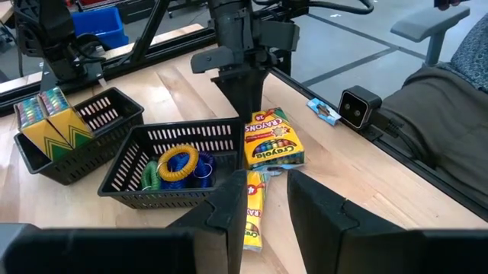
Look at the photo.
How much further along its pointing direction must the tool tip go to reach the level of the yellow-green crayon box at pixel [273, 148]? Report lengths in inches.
Approx. 7.9 in.
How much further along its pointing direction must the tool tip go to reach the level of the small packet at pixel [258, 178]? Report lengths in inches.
Approx. 6.4 in.
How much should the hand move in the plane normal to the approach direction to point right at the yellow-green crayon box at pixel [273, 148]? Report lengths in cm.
Right 2.4 cm, then down 6.5 cm.
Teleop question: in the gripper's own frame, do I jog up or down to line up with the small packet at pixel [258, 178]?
Down.
